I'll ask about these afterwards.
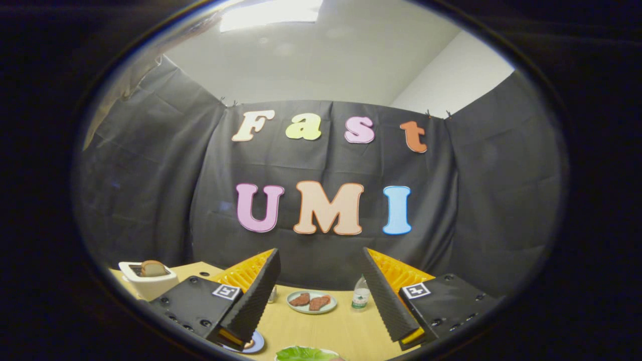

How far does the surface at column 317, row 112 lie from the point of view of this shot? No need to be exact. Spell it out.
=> one thousand twenty-three millimetres
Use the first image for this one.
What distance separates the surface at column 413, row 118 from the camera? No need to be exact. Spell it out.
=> one thousand nine millimetres
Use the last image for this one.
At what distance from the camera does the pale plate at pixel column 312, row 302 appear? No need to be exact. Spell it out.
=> five hundred millimetres
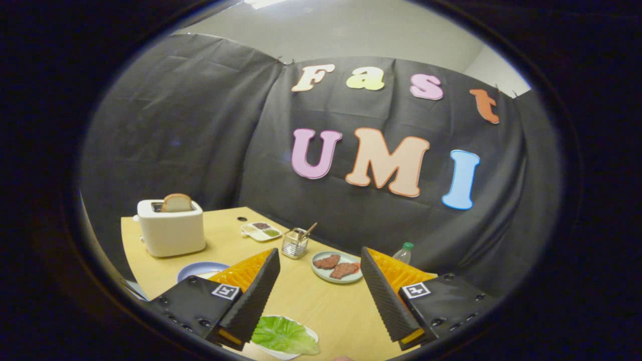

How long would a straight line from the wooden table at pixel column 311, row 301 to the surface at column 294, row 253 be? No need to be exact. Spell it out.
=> two hundred thirty-one millimetres
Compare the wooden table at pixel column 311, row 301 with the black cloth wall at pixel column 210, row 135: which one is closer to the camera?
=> the wooden table
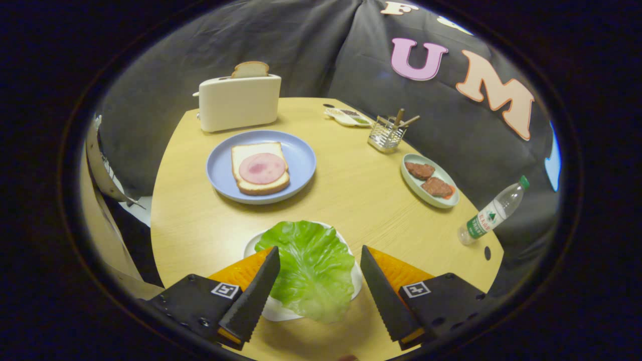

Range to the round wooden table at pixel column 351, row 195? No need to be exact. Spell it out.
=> three hundred six millimetres
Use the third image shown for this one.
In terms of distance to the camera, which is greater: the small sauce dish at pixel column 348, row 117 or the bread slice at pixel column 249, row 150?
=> the small sauce dish
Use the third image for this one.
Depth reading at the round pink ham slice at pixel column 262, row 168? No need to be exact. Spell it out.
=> two hundred sixty-one millimetres
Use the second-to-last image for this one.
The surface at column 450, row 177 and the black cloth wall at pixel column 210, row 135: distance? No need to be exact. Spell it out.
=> one thousand two hundred eighty millimetres
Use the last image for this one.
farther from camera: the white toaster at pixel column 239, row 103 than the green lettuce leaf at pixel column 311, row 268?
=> yes
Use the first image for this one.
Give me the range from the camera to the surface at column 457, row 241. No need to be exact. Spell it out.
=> six hundred ninety millimetres
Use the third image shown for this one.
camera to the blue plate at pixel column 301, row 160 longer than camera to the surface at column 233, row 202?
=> yes
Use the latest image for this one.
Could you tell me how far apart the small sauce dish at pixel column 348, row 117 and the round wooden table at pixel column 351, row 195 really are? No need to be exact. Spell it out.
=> four hundred eight millimetres
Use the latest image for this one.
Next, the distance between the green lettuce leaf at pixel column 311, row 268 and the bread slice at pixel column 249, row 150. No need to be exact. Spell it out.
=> two hundred fifty-four millimetres
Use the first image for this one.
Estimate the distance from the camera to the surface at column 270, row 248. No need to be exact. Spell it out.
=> seven hundred seventy-six millimetres
